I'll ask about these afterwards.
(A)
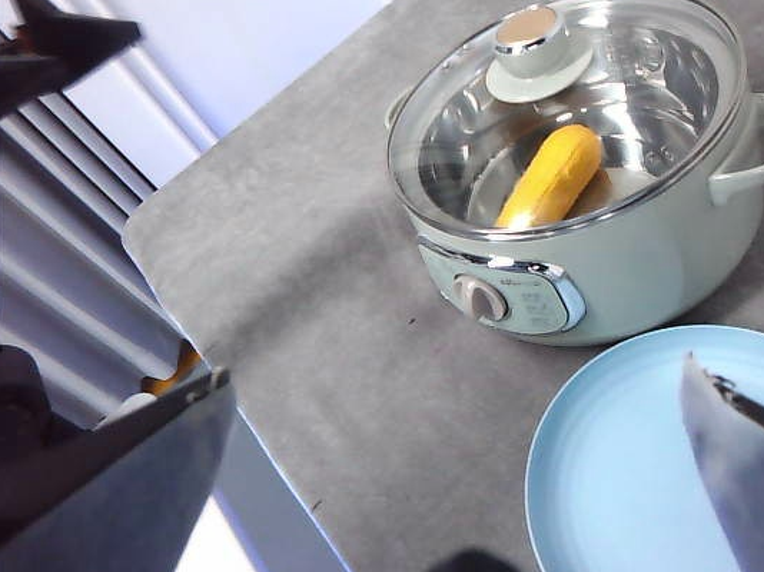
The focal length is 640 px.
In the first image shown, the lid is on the right.
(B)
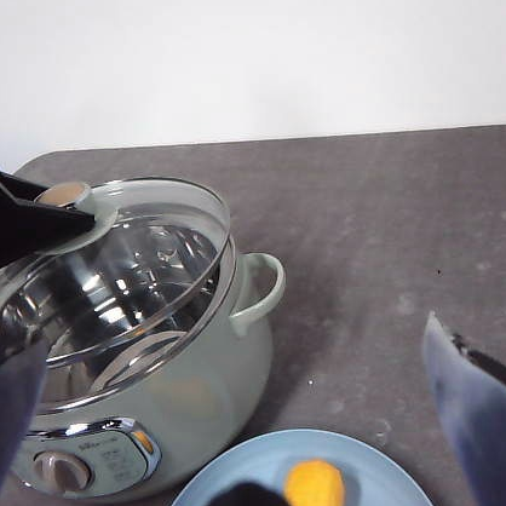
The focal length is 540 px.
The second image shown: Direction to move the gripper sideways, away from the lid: right.
